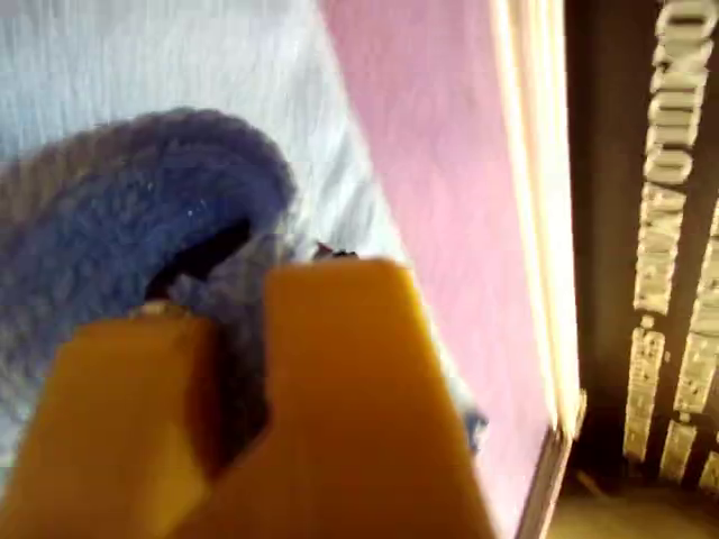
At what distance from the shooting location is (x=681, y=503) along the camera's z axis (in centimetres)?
76.6

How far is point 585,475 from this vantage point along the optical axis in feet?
2.674

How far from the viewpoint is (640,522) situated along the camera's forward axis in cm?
75.7

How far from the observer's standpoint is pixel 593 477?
0.811 m

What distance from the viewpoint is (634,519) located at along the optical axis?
0.762 meters

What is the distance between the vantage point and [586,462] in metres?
0.829

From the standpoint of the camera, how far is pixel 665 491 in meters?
0.781
